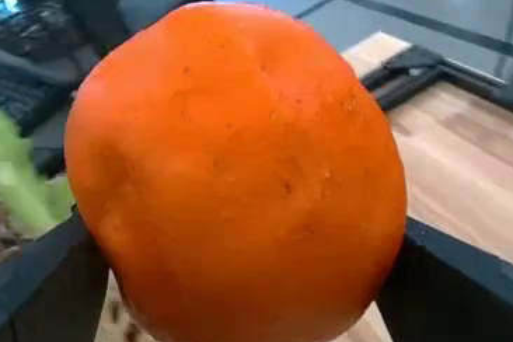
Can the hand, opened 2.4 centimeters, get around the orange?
No
